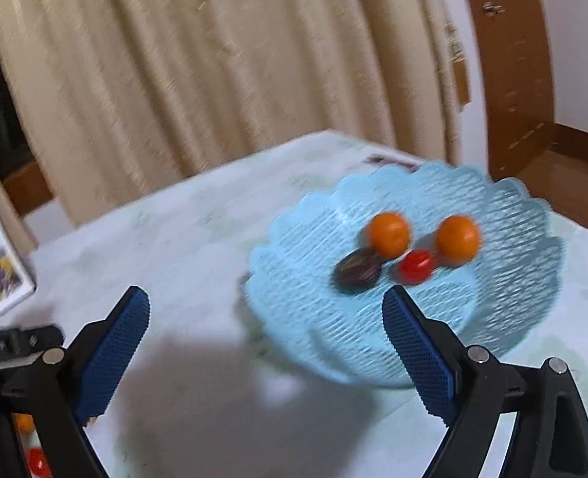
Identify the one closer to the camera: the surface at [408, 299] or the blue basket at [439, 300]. The surface at [408, 299].
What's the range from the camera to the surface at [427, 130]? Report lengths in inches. 34.4 in.
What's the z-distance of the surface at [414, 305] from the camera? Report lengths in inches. 3.9 in.
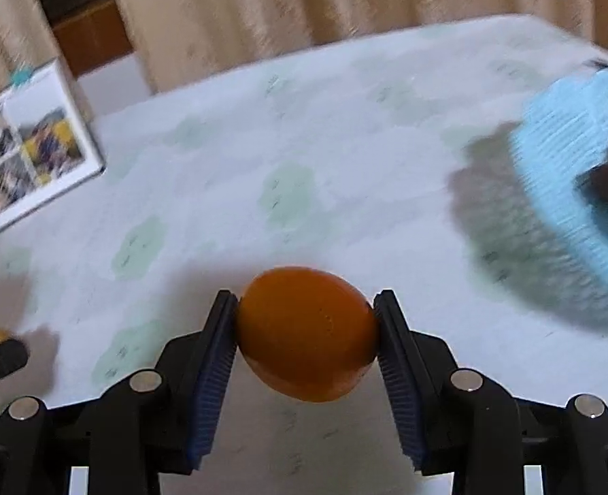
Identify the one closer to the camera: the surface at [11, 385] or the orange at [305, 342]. The orange at [305, 342].
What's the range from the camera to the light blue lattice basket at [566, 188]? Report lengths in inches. 8.4 in.
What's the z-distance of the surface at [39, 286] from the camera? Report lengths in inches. 12.1 in.
